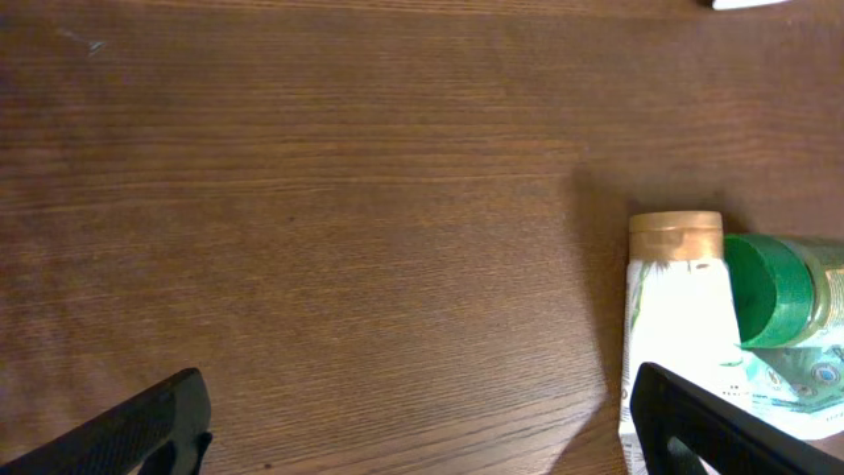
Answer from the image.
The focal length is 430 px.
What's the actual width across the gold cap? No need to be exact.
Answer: 0.03 meters
